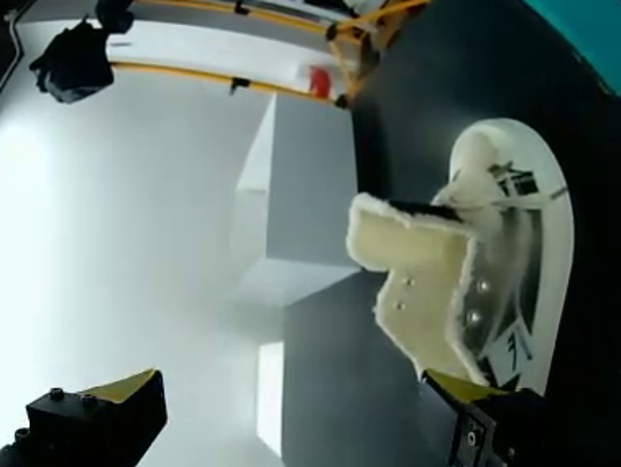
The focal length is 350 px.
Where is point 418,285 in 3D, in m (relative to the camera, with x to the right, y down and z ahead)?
(0.077, 0.036, 0.239)

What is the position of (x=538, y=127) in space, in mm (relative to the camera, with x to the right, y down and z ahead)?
(184, -88, 229)

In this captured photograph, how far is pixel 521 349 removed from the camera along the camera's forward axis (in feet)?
0.587

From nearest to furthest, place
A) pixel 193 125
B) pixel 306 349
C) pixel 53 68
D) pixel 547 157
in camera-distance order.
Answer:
pixel 547 157 → pixel 306 349 → pixel 53 68 → pixel 193 125

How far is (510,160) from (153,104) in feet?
6.590

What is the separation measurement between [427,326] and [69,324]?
163.2 cm

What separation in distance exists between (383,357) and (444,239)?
0.726ft

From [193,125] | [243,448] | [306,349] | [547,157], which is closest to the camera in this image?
[547,157]

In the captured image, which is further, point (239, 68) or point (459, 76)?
point (239, 68)

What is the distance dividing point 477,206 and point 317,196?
0.326 meters

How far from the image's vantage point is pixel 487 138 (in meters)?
0.209

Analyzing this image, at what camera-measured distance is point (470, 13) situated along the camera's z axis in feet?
0.993

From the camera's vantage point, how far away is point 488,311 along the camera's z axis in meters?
0.175

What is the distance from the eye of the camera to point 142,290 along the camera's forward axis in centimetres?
146.9

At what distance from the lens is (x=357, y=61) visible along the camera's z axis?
7.057 feet

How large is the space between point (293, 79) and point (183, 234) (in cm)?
136.5

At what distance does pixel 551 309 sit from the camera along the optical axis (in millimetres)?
186

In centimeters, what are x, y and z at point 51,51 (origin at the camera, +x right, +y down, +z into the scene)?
(-112.0, -83.2, 106.1)

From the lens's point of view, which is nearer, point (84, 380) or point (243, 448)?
point (84, 380)

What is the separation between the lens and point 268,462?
1.407m

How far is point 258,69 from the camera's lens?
2.180m

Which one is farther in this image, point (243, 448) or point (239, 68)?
point (239, 68)

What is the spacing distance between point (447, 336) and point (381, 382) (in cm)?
25.5
